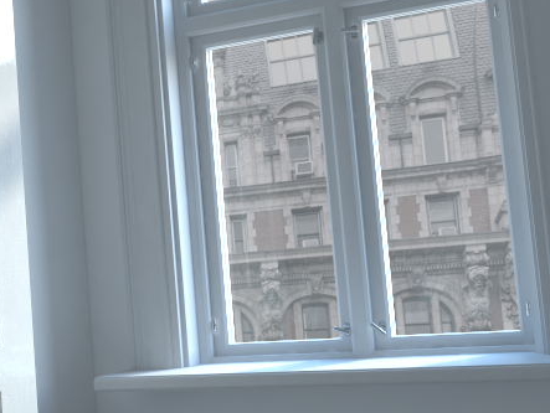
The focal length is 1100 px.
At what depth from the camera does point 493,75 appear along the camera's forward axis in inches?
117

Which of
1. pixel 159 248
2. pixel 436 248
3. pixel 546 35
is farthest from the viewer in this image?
pixel 159 248

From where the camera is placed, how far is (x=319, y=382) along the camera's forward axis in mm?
2892

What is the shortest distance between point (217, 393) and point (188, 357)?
138 mm

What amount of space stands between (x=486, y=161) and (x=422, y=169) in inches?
7.2

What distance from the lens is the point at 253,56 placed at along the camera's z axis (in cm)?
332

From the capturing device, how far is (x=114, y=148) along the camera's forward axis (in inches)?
136

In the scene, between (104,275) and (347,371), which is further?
(104,275)

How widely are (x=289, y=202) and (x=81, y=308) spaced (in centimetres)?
75

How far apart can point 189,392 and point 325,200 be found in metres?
0.71

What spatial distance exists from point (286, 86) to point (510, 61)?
70 centimetres

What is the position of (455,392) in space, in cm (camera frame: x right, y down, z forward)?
(48, 49, 297)

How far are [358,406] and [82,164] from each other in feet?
3.82

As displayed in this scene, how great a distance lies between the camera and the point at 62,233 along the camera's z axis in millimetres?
3402

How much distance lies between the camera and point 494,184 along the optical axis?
300 centimetres

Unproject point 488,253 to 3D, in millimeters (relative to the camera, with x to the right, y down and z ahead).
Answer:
(580, 127, 3008)

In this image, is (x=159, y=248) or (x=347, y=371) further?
(x=159, y=248)

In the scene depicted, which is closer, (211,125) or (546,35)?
(546,35)

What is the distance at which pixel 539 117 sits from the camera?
2.80 m

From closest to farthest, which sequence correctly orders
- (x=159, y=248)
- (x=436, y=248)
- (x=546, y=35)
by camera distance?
(x=546, y=35)
(x=436, y=248)
(x=159, y=248)

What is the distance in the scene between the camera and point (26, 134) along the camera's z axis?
3.28 m

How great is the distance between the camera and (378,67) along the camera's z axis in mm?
3147

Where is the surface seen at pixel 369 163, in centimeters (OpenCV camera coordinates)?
(27, -12, 313)
